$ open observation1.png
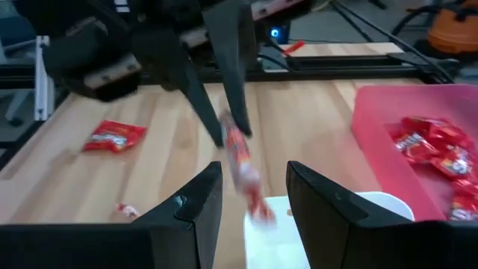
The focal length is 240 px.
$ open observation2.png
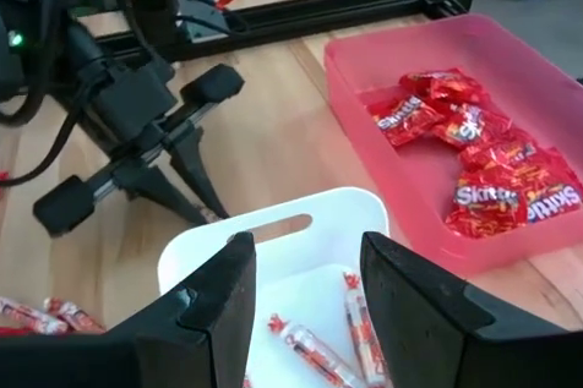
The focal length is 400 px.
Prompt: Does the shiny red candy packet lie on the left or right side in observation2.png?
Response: right

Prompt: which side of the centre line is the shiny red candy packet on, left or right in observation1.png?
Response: left

